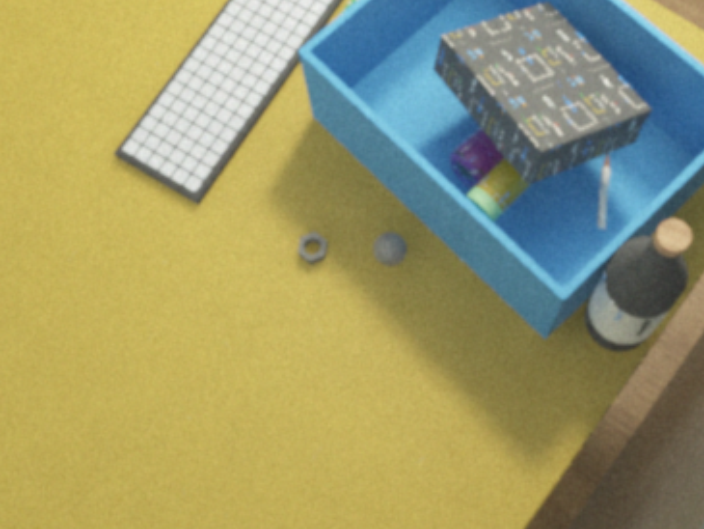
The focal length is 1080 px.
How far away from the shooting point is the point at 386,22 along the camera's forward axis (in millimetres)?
1296

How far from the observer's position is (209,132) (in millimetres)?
1350

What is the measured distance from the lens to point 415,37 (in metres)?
1.384

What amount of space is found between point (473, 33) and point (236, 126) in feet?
1.053

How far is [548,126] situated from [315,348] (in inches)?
14.63

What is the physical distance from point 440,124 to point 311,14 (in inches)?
8.86

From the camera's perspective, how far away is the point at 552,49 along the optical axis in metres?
1.228

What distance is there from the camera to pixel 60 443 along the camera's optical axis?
1258 mm

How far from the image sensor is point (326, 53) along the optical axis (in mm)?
1238

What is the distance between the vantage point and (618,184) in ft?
4.292

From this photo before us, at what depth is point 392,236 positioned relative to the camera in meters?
1.270

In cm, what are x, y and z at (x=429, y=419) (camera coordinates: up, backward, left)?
(-17.5, -124.1, -8.7)

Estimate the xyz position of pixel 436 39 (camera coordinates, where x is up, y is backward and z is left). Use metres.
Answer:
(0.289, -1.382, -0.109)
